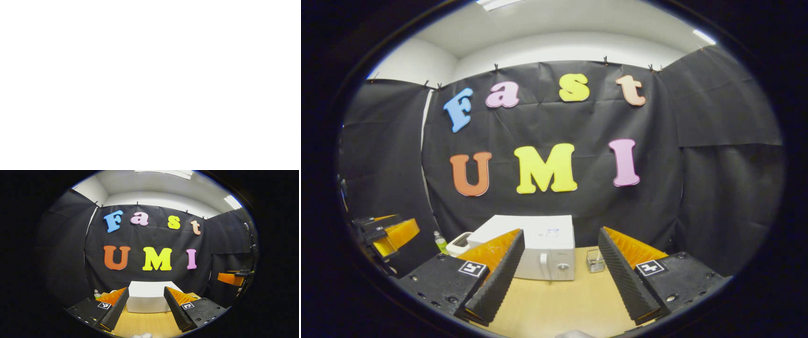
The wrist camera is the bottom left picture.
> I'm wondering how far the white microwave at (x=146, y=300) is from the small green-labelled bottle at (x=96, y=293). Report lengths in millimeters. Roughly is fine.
359 millimetres
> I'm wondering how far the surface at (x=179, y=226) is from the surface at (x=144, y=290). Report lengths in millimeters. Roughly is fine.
900 millimetres
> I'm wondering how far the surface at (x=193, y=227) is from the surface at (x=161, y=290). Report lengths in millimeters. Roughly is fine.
967 millimetres
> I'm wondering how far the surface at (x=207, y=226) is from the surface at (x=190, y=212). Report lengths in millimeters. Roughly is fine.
358 millimetres
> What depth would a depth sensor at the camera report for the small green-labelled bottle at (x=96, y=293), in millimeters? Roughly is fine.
366 millimetres
